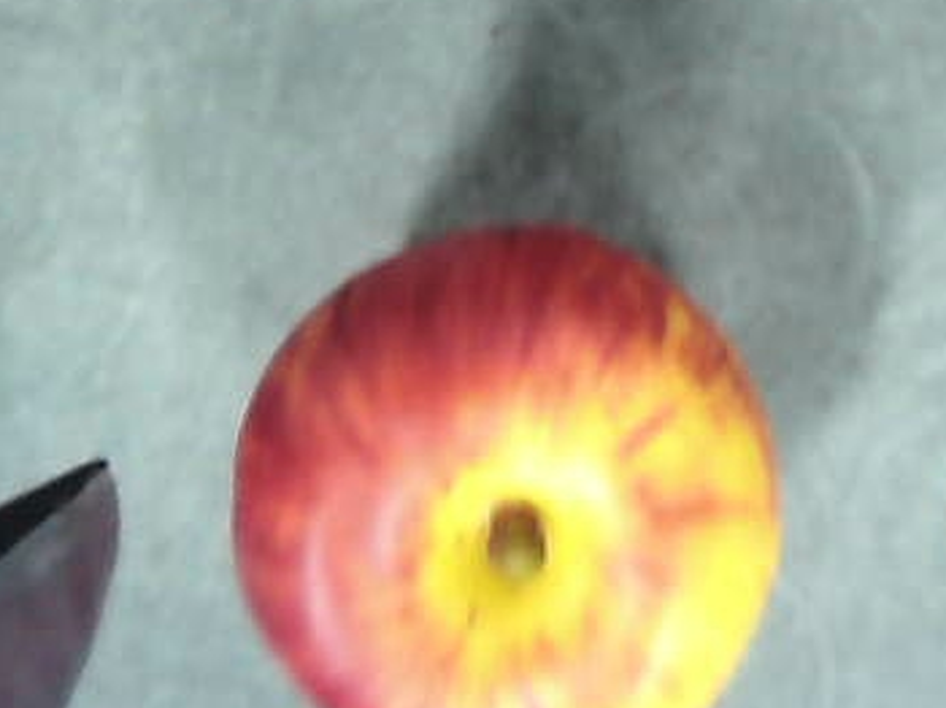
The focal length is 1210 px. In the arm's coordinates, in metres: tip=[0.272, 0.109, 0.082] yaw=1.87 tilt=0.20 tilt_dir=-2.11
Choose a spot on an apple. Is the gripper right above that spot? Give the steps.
Apple: at (509, 501)
Where the gripper would land: (565, 452)
Offset right in the picture: about -0.007 m
Offset up in the picture: about -0.008 m
Picture right, in the arm's axes = (cos(yaw), sin(yaw)) = (cos(1.87), sin(1.87)) = (-0.295, 0.956)
Picture up, in the arm's axes = (-sin(yaw), cos(yaw)) = (-0.956, -0.295)
Move = offset right * picture right + offset up * picture up = -0.007 * (-0.295, 0.956) + (-0.008) * (-0.956, -0.295) = (0.010, -0.004) m
Goal = tip + move = (0.272, 0.109) + (0.010, -0.004) = (0.282, 0.105) m
Length of the move = sqrt(0.010^2 + (-0.004)^2) = 0.011 m
Lined up (within 0.02 m)? 0.011 < 0.02, so yes
